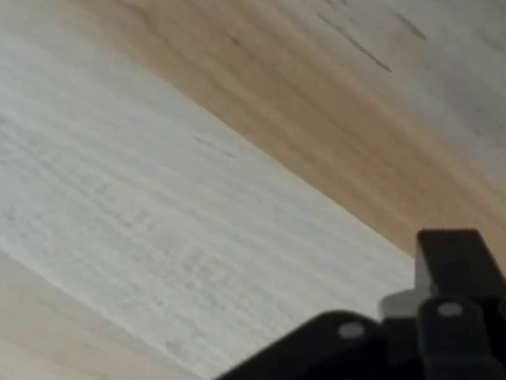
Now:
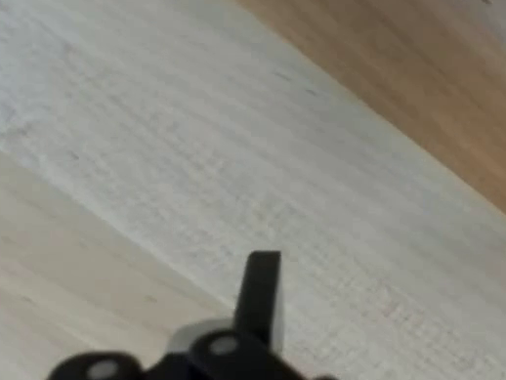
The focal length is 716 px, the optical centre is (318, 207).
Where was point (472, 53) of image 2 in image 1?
[376, 115]
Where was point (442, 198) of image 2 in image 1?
[357, 248]
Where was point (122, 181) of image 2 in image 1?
[57, 239]
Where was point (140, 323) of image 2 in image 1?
[78, 370]
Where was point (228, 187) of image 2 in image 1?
[156, 242]
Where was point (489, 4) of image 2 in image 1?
[390, 71]
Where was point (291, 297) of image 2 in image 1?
[221, 342]
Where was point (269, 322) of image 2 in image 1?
on the gripper
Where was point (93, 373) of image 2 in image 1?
on the gripper
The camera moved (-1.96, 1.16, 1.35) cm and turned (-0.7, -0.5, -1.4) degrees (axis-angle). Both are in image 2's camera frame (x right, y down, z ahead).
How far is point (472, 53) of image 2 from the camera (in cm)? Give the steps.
In image 1: (376, 115)
Lens distortion: small
With the camera's turn undone = (376, 115) rotated by (0.7, 0.5, 1.4) degrees = (385, 108)
Parallax in x = 385 - 472 = -87 px
Pixels from centre = 385 - 318 = 67 px
Depth = (focal length * move right - pixels from centre * move ahead) / parallax = (716 * (-1.96) - 67 * 1.35) / (-87) = (-1403.36 - 90.45) / (-87) = -1493.81 / (-87) = 17.2 cm
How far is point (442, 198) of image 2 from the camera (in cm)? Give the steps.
In image 1: (357, 248)
Lens distortion: small
With the camera's turn undone = (357, 248) rotated by (0.7, 0.5, 1.4) degrees = (362, 240)
Parallax in x = 362 - 442 = -80 px
Pixels from centre = 362 - 318 = 44 px
Depth = (focal length * move right - pixels from centre * move ahead) / parallax = (716 * (-1.96) - 44 * 1.35) / (-80) = (-1403.36 - 59.4) / (-80) = -1462.76 / (-80) = 18.3 cm
